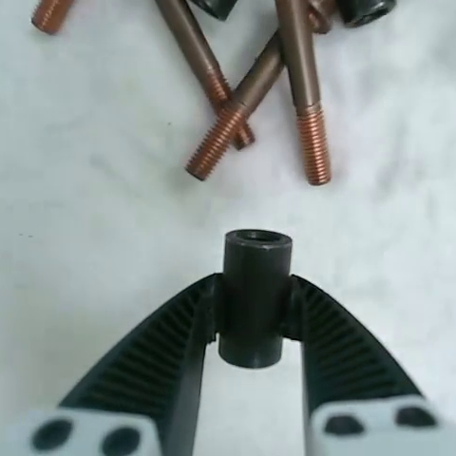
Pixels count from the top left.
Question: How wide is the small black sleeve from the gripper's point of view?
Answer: roughly 0.016 m

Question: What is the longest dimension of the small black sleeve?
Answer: It's 0.041 m long.

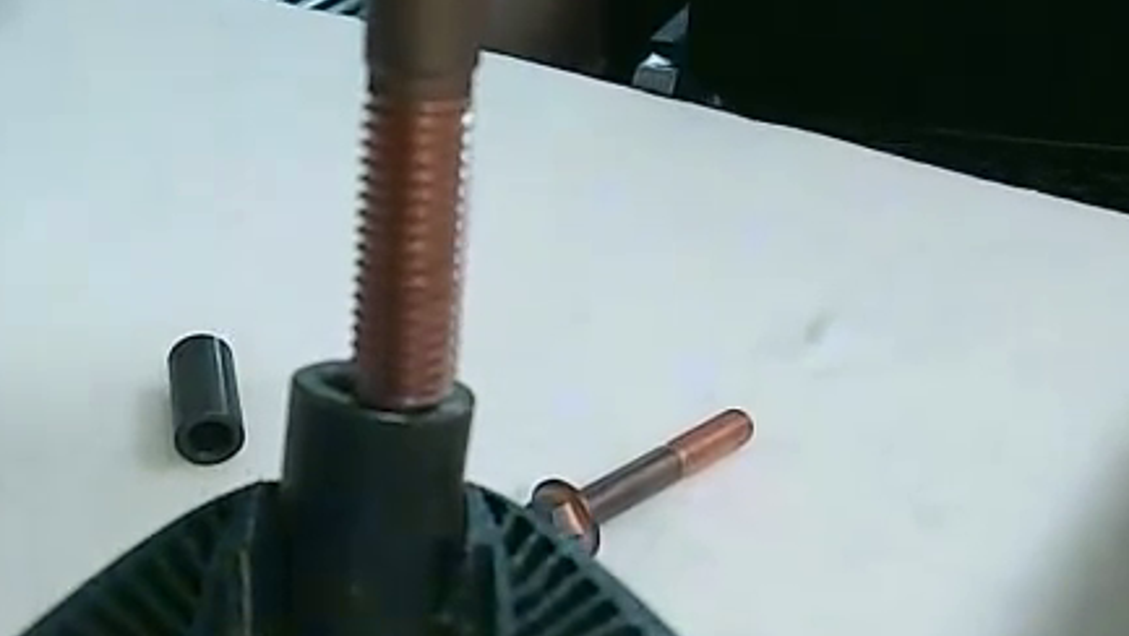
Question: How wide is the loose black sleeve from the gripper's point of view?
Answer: roughly 0.018 m

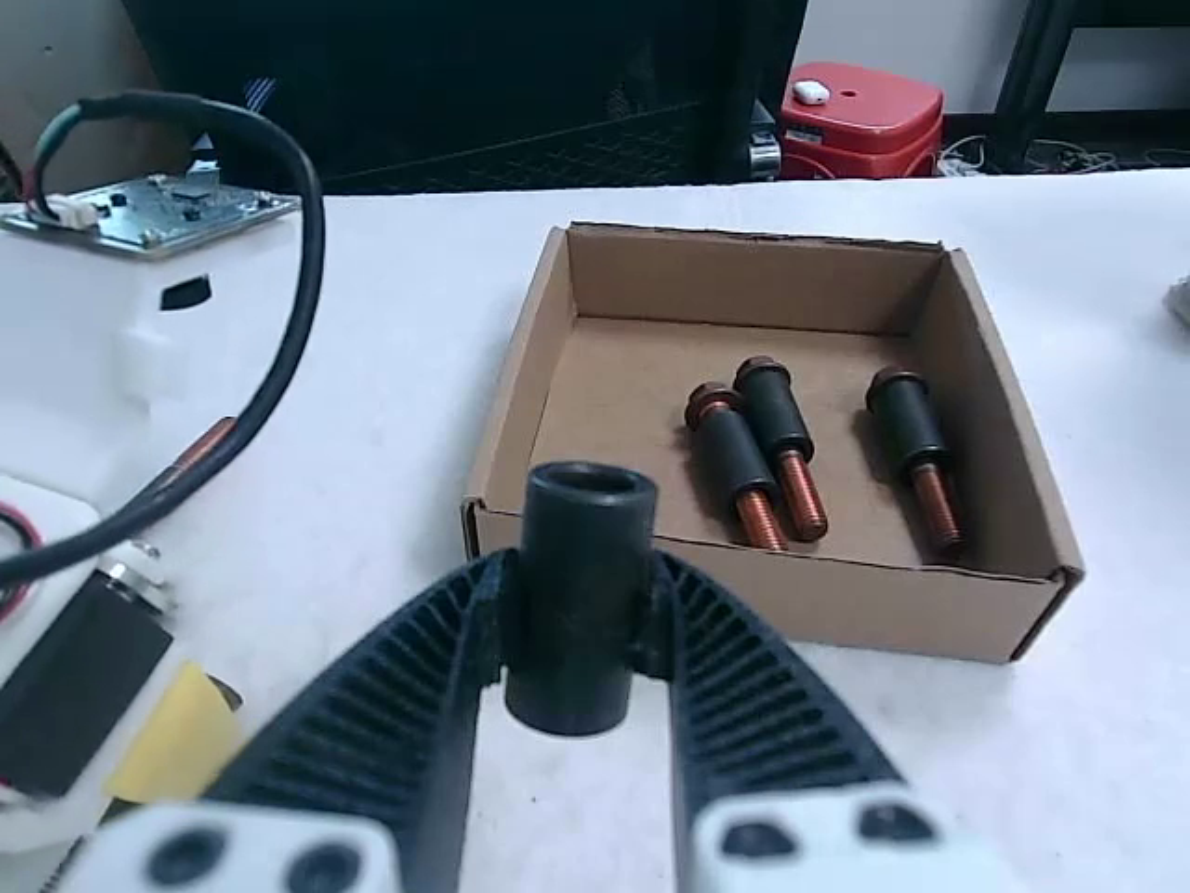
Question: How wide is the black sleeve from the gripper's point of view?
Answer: roughly 0.021 m

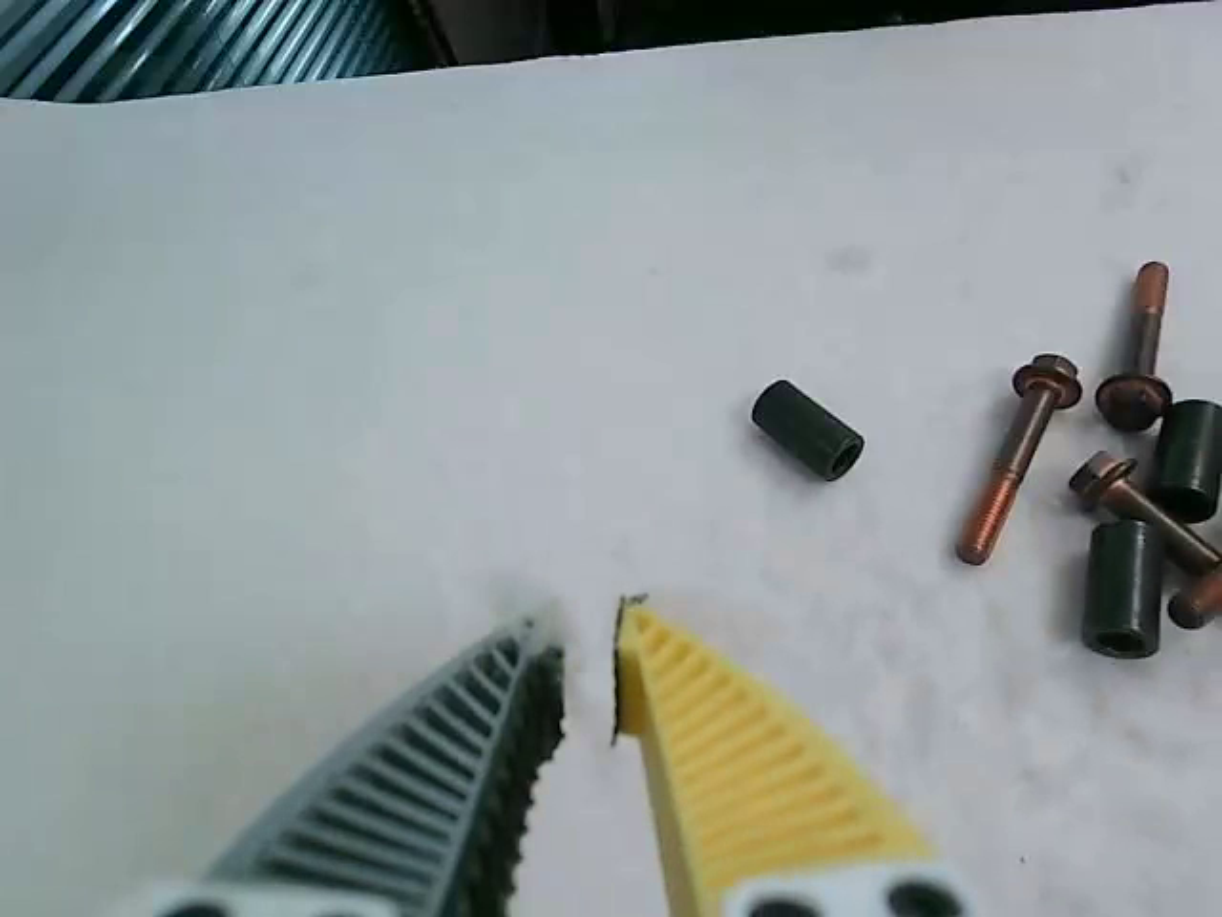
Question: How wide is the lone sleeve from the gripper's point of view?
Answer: roughly 0.020 m

